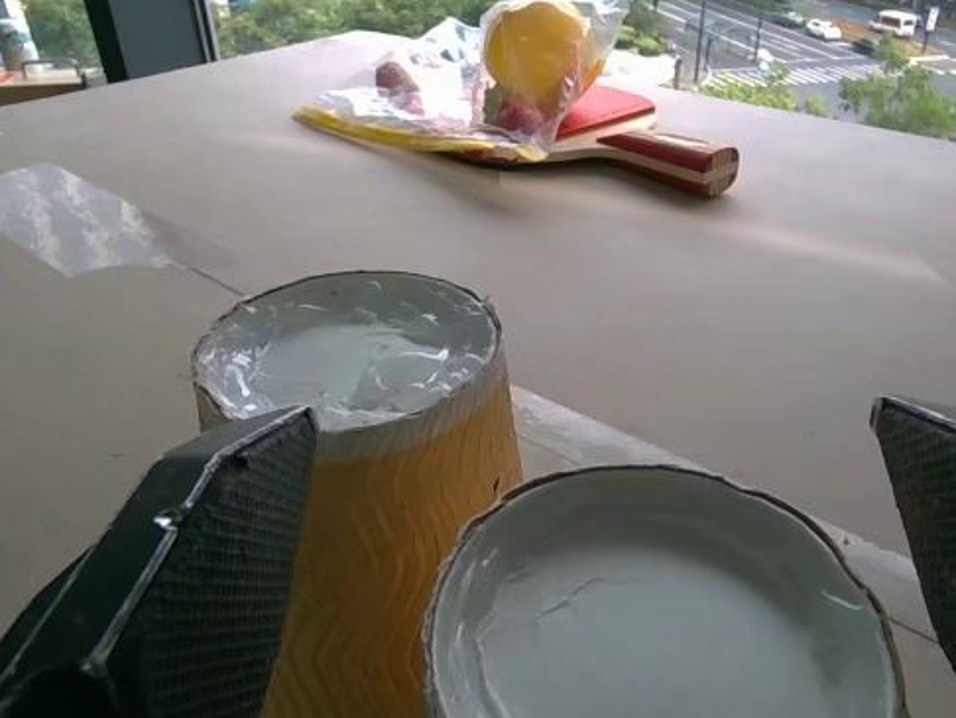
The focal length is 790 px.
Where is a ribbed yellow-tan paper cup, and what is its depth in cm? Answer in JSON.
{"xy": [654, 638], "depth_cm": 9.4}
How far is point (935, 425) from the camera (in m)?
0.088
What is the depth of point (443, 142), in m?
0.490
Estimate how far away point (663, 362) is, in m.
0.293
